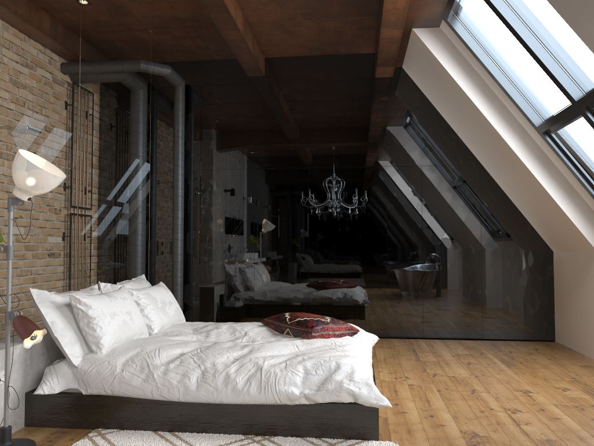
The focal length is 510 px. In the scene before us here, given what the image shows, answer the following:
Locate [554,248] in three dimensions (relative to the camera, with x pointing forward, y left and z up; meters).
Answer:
(5.72, -2.86, -0.29)

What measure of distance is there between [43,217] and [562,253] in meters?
5.05

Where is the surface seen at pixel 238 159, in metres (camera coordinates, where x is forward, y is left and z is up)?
(6.27, 0.72, 0.77)

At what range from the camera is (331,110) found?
20.2ft

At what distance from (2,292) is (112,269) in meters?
1.44

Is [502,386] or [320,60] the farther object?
[320,60]

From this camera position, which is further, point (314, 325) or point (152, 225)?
point (152, 225)

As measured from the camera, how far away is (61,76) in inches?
151

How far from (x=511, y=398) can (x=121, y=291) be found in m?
2.87

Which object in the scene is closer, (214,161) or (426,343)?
(426,343)

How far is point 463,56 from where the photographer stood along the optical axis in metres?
4.94

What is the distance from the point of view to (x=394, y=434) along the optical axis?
293 centimetres

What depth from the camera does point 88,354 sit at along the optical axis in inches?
124

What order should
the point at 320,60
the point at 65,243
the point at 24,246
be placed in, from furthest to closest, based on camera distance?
the point at 320,60 > the point at 65,243 > the point at 24,246

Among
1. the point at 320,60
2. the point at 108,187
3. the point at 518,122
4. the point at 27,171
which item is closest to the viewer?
the point at 27,171

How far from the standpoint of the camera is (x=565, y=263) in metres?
5.48

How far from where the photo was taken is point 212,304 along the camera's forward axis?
6236mm

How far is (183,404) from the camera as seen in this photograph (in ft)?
9.68

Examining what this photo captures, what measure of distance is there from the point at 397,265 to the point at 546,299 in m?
1.70

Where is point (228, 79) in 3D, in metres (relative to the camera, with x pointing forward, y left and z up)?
(6.33, 0.84, 1.76)

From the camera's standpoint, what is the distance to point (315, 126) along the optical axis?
6182mm

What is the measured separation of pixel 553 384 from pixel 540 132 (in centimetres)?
215

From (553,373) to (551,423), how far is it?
1.36m
